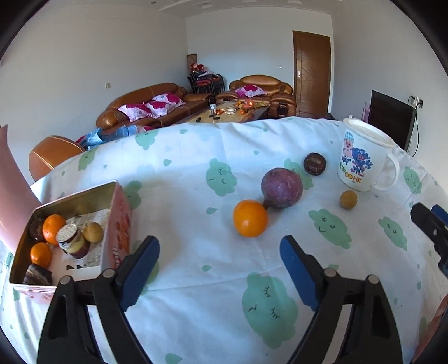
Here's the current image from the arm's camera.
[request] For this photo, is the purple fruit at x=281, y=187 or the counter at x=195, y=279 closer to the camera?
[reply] counter
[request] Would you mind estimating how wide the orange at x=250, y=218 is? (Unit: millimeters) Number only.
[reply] 36
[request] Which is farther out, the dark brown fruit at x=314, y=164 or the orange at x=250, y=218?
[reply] dark brown fruit
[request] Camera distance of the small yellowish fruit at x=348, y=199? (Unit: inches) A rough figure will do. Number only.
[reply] 7
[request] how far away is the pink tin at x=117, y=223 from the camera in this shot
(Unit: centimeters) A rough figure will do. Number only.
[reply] 16
